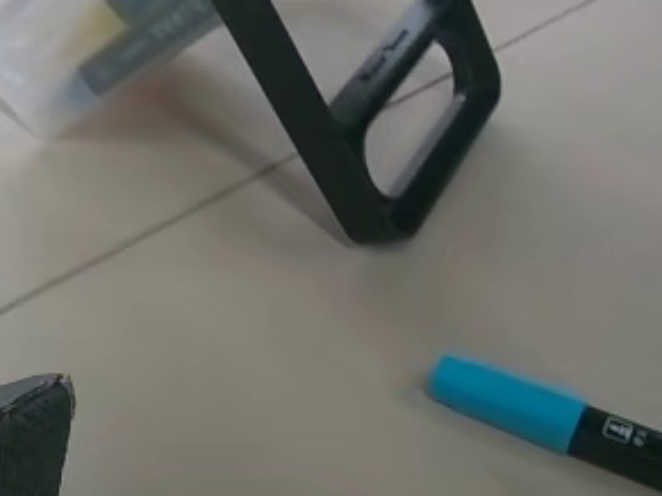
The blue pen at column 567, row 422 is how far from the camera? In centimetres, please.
18.6 cm
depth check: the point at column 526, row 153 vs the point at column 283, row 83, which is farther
the point at column 526, row 153
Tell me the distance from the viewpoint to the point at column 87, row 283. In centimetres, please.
22.9 cm
